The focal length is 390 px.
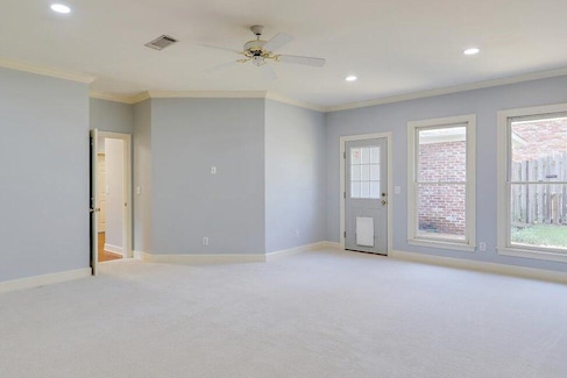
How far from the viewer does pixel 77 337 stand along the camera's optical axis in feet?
9.80

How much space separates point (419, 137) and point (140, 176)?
4646 millimetres

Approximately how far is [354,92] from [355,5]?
3140 mm

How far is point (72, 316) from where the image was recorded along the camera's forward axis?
3.47m

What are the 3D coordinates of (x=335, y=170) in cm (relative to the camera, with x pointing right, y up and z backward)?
(99, 35, -746)

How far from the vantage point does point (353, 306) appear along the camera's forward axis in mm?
3925

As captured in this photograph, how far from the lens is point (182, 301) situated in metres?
3.96

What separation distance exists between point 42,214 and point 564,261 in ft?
21.8

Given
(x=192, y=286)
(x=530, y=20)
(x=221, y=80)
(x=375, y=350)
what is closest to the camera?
(x=375, y=350)

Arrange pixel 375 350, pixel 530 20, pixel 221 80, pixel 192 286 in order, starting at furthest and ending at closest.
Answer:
pixel 221 80 > pixel 192 286 > pixel 530 20 > pixel 375 350

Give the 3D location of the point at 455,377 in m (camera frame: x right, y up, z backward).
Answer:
(1.10, -1.21, -2.52)

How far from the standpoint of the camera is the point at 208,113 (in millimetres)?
6095

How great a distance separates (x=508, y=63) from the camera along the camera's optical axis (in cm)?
487

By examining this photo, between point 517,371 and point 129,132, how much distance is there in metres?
5.94

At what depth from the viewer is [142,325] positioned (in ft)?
10.8

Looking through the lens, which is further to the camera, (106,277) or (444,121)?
(444,121)

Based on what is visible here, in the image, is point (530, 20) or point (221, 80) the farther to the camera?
point (221, 80)

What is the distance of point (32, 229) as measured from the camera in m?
4.53

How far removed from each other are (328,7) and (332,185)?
4.56 metres

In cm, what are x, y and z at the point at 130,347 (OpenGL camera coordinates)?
(-116, -120, -283)

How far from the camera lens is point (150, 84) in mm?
5482

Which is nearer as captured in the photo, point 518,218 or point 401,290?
point 401,290

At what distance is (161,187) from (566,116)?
5.69 metres
